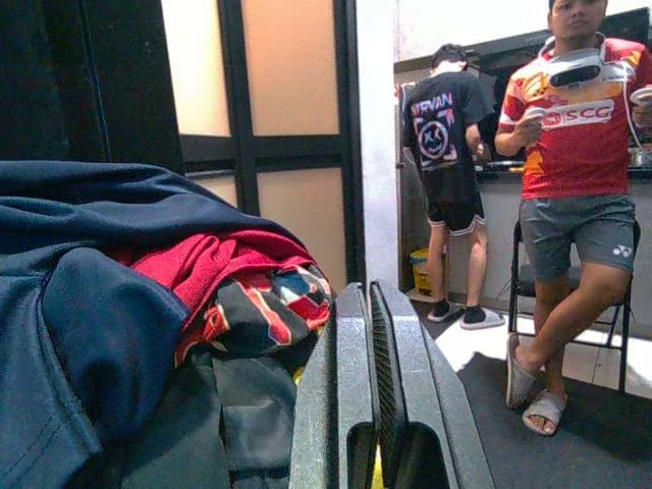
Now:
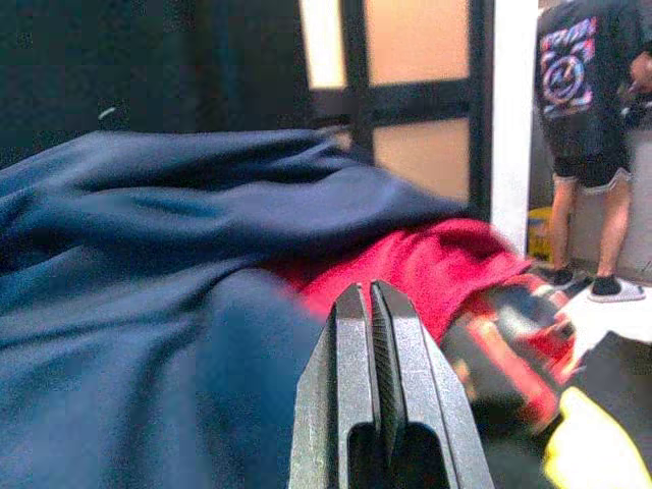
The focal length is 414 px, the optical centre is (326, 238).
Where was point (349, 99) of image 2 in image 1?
[233, 147]
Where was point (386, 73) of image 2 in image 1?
[267, 127]
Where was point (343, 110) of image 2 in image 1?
[227, 156]
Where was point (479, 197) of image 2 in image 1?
[353, 235]
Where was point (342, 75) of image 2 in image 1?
[226, 127]
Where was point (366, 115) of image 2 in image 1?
[249, 162]
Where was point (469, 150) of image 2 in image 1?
[342, 194]
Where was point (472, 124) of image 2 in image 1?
[344, 173]
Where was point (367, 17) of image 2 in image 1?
[250, 79]
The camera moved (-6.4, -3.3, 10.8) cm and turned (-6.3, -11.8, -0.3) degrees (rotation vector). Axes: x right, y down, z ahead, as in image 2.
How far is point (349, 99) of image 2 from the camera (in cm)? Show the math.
Match in image 1: (233, 147)
Lens distortion: small
Corrected for the turn = (233, 147) rotated by (6.3, 11.8, 0.3) degrees = (319, 100)
Shift in x = 319 - 349 = -30 px
Pixels from centre = 319 - 326 = -7 px
Depth = (focal length * move right - pixels from centre * move ahead) / shift = (414 * (-6.4) - (-7) * 10.8) / (-30) = (-2649.6 - (-75.6)) / (-30) = -2574 / (-30) = 85.8 cm
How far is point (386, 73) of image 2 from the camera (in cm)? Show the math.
Match in image 1: (267, 127)
Lens distortion: small
Corrected for the turn = (267, 127) rotated by (6.3, 11.8, 0.3) degrees = (353, 77)
Shift in x = 353 - 386 = -33 px
Pixels from centre = 353 - 326 = 27 px
Depth = (focal length * move right - pixels from centre * move ahead) / shift = (414 * (-6.4) - 27 * 10.8) / (-33) = (-2649.6 - 291.6) / (-33) = -2941.2 / (-33) = 89.1 cm
